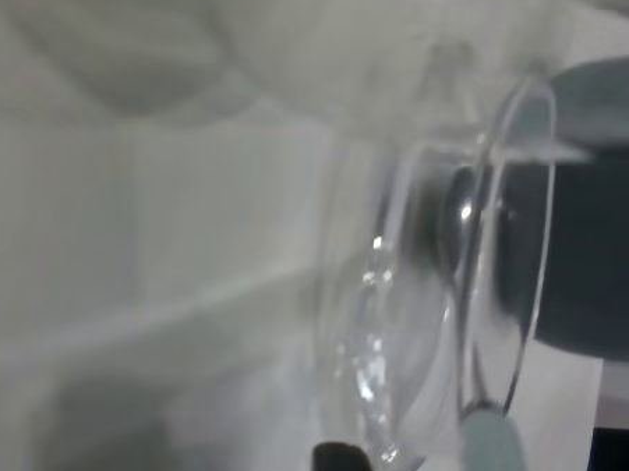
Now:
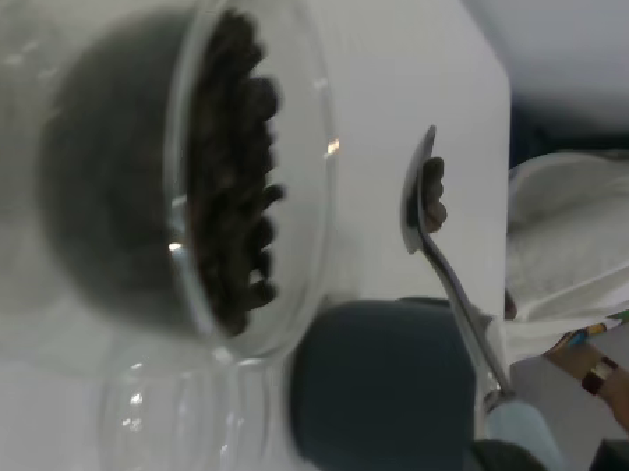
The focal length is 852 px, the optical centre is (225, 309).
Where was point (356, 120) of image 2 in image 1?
out of view
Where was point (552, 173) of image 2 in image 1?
out of view
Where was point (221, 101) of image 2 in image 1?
out of view
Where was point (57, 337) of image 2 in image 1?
[243, 91]
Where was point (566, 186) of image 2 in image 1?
out of view
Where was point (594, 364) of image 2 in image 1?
out of view
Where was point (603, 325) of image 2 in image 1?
out of view
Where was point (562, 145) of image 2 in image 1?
out of view
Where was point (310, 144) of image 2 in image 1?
out of view
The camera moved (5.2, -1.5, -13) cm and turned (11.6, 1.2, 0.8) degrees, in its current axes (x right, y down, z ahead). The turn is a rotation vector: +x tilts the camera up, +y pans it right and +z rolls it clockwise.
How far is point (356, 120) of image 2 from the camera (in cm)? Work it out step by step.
In image 1: out of view, so can't triangulate
Depth ≈ 50.7 cm
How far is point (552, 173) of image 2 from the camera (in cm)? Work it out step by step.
In image 1: out of view, so can't triangulate
Depth ≈ 137.6 cm
